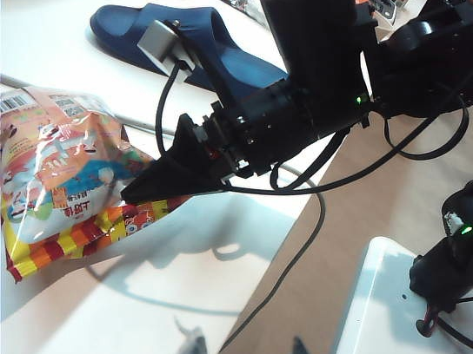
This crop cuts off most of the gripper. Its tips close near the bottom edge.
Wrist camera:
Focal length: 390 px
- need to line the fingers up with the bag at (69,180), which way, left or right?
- Left
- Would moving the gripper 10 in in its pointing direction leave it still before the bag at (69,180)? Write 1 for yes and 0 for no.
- 0
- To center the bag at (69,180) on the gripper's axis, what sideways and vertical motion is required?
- Left: 5.2 in and down: 1.5 in
